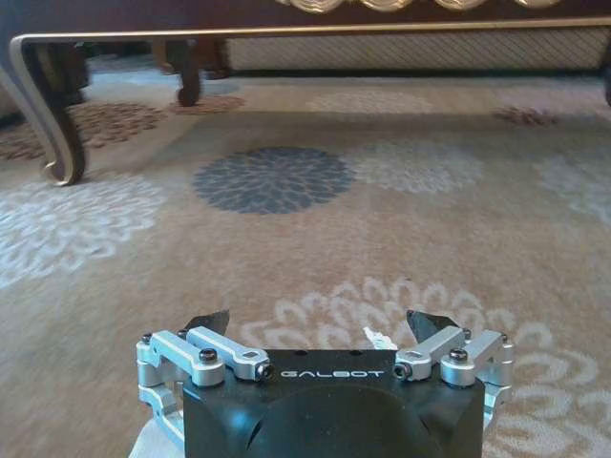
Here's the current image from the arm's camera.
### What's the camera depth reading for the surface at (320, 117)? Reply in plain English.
The camera is 1.28 metres from the surface at (320, 117).

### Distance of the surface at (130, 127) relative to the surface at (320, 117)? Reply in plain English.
Roughly 0.65 metres.

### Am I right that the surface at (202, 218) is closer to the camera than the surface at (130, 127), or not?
yes

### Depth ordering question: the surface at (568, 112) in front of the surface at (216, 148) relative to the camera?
no

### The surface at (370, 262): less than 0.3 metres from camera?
no

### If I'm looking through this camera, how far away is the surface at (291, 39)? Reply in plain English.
Depth: 1.73 metres.

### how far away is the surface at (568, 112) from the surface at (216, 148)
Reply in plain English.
About 1.16 metres, straight-line.

